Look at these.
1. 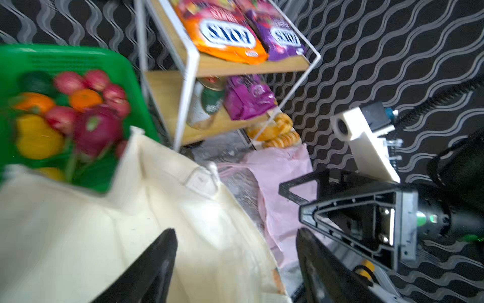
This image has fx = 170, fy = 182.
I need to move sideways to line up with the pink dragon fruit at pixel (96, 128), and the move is 30 cm to the left.
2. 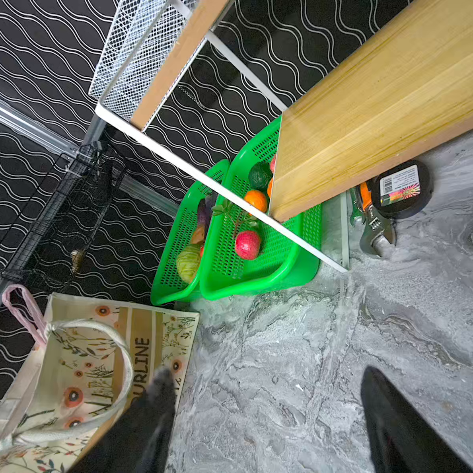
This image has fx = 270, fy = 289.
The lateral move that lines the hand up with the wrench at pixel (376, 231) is 16 cm to the right.
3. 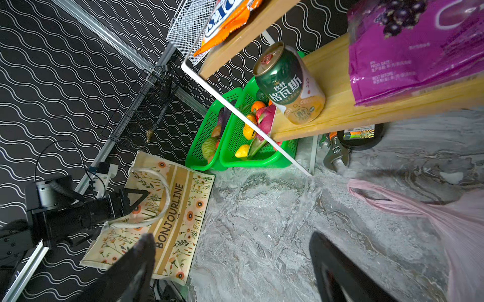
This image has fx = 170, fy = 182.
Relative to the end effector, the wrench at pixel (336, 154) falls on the right.
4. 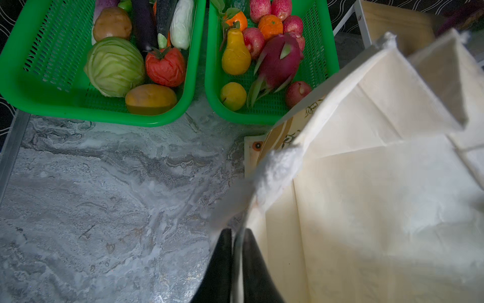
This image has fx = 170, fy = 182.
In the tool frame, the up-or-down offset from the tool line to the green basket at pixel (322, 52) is 9 cm up.
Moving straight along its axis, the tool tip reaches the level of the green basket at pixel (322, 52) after 35 cm.
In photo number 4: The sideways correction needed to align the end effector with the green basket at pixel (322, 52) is 19 cm to the right.
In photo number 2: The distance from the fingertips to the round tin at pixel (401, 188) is 35 cm.
